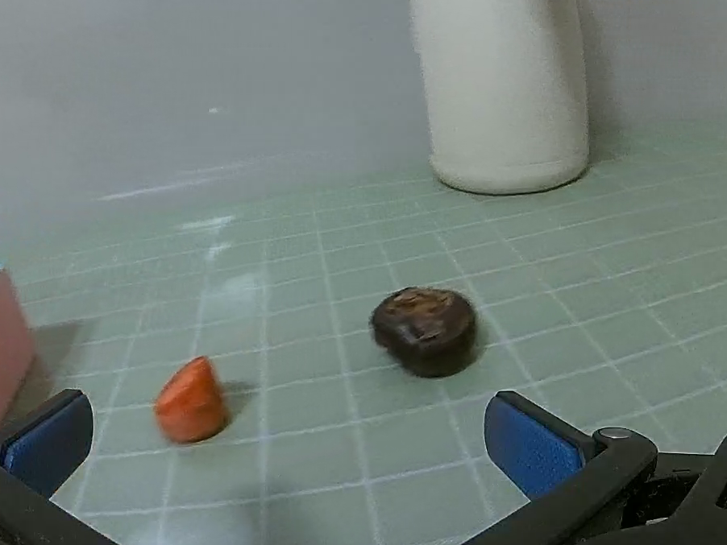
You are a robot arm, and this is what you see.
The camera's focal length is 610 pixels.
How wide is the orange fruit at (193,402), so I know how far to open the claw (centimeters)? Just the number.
3.1
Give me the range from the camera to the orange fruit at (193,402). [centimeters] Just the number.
23.5
